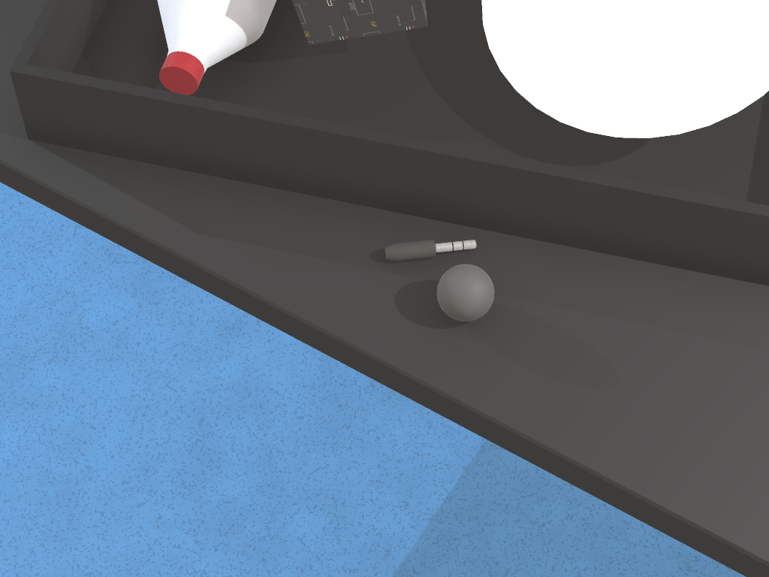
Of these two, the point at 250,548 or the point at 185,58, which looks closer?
the point at 185,58

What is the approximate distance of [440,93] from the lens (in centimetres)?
128.4

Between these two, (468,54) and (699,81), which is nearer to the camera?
(699,81)

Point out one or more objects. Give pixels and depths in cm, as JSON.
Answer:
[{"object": "plug", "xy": [423, 249], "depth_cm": 118.5}]

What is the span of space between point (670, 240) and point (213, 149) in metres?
0.335

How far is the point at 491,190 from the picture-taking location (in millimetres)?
1172

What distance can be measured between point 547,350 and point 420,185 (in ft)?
0.492

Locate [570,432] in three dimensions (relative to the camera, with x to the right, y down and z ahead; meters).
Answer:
(0.124, 0.096, 1.109)

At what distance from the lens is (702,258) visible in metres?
1.172

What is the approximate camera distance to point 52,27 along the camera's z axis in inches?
48.79

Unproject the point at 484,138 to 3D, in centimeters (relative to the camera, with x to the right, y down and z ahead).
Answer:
(7.6, -11.3, 125.7)

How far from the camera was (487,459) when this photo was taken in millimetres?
1834

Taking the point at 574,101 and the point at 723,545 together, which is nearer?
the point at 723,545

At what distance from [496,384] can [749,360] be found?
17.5cm

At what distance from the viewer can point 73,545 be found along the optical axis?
1776 mm

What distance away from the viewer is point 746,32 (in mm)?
1207

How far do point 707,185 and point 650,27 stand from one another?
4.87 inches

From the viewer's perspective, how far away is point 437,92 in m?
1.284
